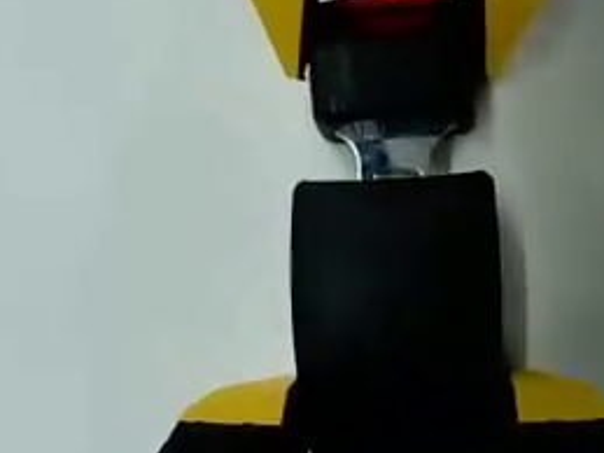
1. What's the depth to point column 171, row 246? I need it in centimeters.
16.7 cm.
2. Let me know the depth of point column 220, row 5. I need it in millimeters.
190 mm.
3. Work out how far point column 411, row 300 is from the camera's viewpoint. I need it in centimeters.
10.6 cm.
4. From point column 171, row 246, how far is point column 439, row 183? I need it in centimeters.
9.7 cm.
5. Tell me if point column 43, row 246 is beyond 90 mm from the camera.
Yes.
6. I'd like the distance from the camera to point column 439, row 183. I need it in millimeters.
109 mm.
